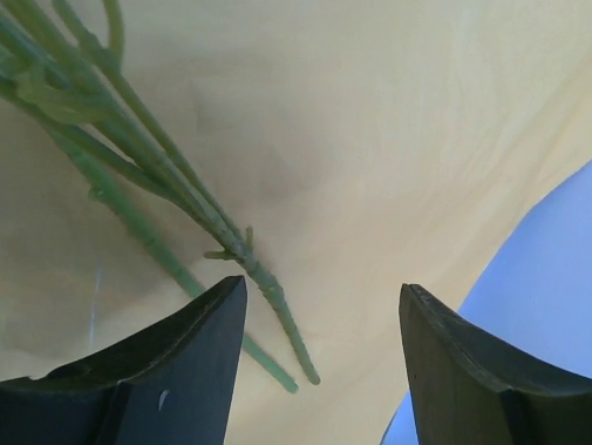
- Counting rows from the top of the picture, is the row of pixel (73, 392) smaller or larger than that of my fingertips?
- Larger.
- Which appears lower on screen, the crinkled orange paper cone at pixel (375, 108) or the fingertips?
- The fingertips.
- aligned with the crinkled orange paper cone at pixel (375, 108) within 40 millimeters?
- Yep.
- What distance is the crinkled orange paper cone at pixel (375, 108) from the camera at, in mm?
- 196 millimeters.
